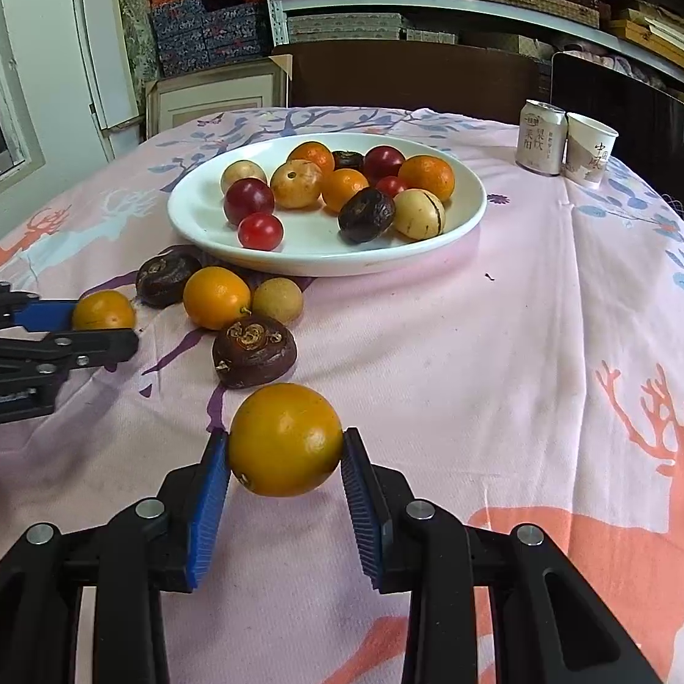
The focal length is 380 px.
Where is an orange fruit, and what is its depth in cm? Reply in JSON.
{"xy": [215, 295], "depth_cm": 19.9}
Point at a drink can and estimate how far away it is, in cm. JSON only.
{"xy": [540, 149], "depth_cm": 33.4}
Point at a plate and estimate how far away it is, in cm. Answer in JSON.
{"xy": [204, 218], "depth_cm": 29.4}
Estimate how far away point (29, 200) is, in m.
1.058
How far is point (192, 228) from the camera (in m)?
0.258
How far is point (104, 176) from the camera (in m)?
0.475
